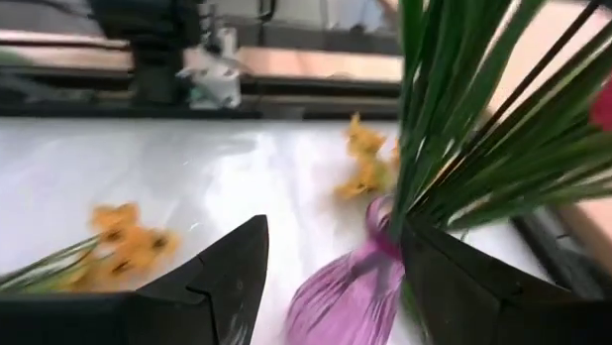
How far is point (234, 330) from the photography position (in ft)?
0.231

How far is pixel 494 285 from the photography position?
0.205 feet

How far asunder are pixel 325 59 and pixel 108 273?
41.0 centimetres

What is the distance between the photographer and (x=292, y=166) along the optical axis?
342mm

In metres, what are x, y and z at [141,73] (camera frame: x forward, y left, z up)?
(0.323, 0.167, 0.100)

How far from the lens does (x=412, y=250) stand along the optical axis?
95 mm

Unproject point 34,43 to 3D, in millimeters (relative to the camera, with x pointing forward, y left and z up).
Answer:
(392, 335, 159)

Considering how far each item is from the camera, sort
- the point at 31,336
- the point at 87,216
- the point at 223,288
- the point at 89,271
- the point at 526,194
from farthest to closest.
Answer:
the point at 87,216 → the point at 89,271 → the point at 526,194 → the point at 223,288 → the point at 31,336

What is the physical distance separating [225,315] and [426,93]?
9.4 centimetres

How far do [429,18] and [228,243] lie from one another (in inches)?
3.53

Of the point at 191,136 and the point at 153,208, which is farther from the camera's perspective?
the point at 191,136

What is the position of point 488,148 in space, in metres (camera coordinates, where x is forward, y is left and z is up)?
(0.113, -0.064, 0.009)

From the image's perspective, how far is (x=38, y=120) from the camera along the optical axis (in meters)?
0.323

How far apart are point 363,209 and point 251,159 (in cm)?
12.8

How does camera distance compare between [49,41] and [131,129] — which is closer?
[131,129]

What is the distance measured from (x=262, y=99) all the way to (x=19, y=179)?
245 millimetres

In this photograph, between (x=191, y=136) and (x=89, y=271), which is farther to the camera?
(x=191, y=136)

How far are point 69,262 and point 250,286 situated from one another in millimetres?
206

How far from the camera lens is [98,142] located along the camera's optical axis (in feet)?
1.045

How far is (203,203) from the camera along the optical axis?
0.292 metres

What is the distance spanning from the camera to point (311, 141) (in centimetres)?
37.3

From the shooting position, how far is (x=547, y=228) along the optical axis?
1.072 ft

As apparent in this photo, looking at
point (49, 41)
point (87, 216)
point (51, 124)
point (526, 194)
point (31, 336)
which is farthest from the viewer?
point (49, 41)
